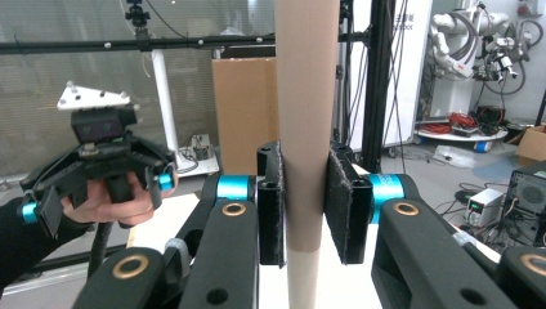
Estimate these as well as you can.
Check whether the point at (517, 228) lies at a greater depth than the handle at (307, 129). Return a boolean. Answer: True
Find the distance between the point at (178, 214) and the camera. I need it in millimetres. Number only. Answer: 588
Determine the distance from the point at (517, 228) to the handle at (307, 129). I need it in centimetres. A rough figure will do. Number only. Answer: 185
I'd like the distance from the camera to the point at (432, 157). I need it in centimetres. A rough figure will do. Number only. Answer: 251
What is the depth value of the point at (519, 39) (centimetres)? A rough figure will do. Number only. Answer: 259
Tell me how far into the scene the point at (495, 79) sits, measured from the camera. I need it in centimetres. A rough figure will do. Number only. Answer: 252
